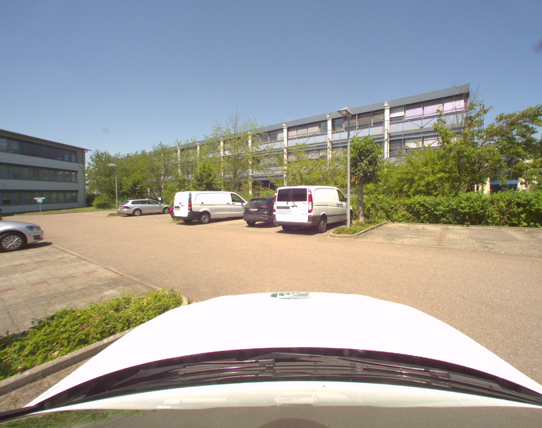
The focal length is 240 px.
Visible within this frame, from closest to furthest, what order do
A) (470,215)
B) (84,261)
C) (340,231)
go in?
(84,261) → (340,231) → (470,215)

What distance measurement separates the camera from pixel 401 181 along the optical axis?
12.7 m

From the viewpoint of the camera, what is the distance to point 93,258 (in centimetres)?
700

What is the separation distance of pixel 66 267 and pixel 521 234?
13446mm

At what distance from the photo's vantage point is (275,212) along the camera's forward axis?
32.1ft

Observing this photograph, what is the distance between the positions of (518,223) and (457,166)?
352 centimetres

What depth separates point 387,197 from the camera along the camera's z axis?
41.3 ft

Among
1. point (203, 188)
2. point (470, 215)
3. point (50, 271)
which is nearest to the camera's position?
point (50, 271)

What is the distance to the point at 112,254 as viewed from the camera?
7420 mm

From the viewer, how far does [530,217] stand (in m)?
8.73

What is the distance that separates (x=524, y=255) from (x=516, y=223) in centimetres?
547

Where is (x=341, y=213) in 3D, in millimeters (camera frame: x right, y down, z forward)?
(3321, -25, 11068)

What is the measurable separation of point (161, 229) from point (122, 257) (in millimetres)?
5732

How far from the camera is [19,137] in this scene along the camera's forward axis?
3274cm

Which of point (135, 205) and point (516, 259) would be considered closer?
point (516, 259)

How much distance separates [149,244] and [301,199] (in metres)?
5.50

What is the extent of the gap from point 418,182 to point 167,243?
37.7 ft

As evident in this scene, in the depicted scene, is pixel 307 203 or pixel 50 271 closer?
pixel 50 271

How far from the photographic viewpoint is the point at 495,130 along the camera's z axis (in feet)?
35.3

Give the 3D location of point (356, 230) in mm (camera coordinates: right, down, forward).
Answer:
(3272, 612, 8986)

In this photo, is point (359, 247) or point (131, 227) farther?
point (131, 227)

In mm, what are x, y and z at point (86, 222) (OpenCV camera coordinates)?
(-12755, 548, 17799)

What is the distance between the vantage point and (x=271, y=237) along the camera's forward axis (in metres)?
9.00
